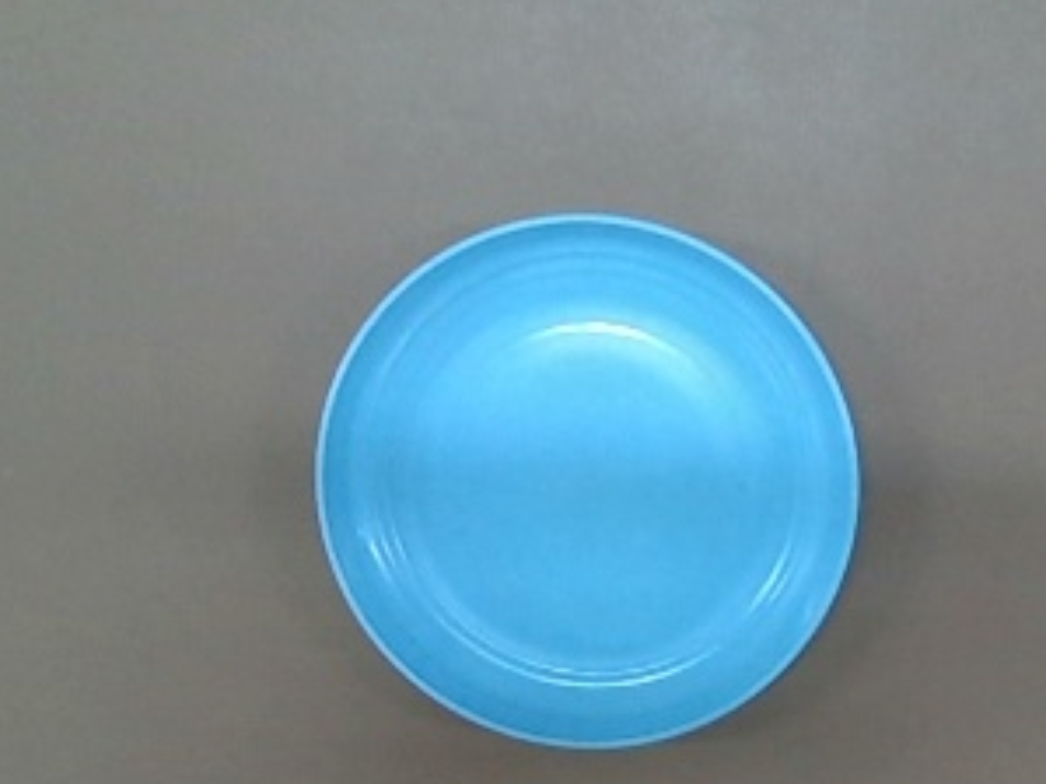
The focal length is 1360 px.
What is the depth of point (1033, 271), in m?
0.495
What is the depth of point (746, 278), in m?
0.473
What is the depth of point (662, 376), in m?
0.501
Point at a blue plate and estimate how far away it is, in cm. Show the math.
Pixel: (592, 467)
Opposite edges: (320, 481), (855, 481)
Size in pixels = 855 - 320 = 535 px
Real size ≈ 19.6 cm
Depth = focal length × real size / size in pixels = 1360 × 19.6 / 535 = 49.8 cm
